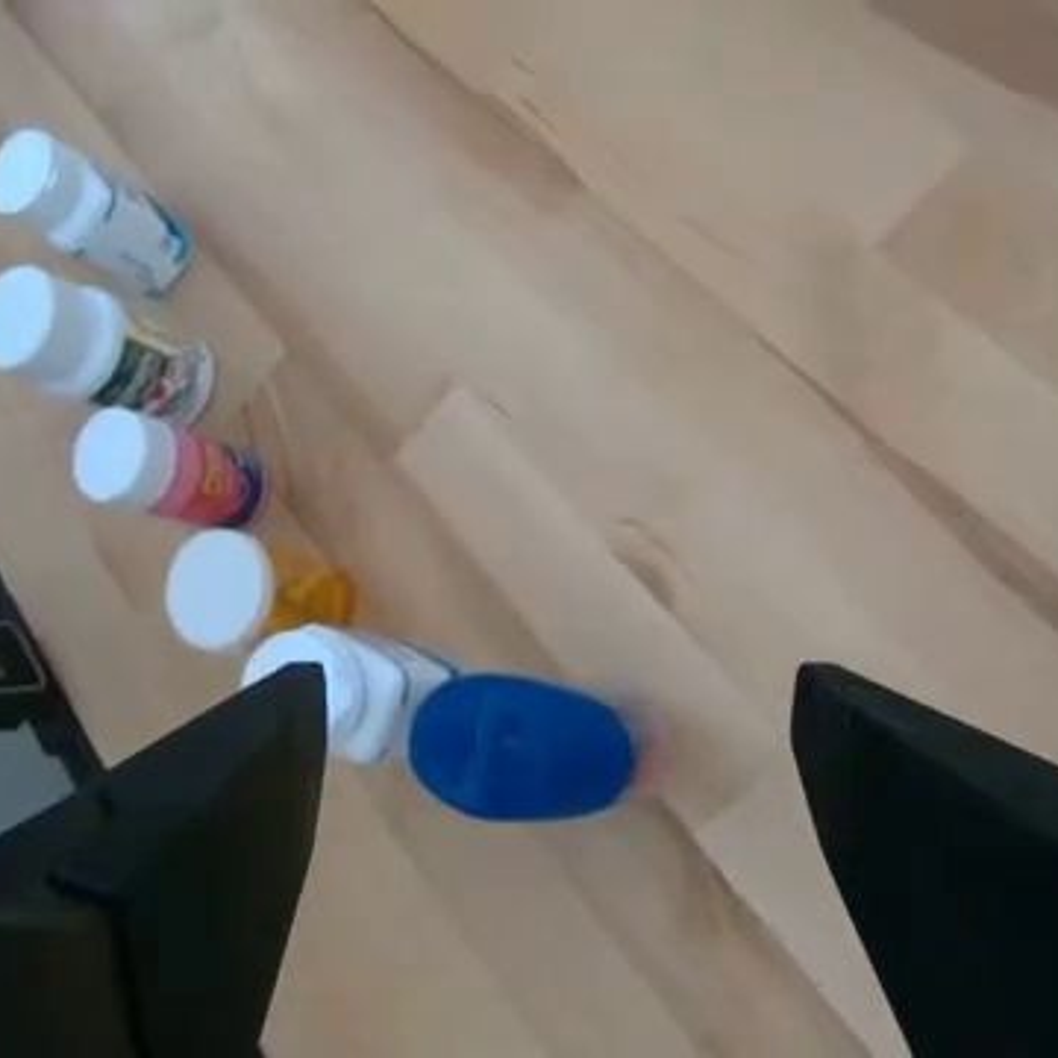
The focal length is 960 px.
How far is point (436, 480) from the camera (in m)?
0.390
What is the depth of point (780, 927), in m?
0.310
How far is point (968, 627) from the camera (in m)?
0.300
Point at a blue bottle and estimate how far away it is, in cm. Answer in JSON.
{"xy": [524, 750], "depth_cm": 26.4}
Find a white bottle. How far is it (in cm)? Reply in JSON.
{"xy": [86, 210], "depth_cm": 41.8}
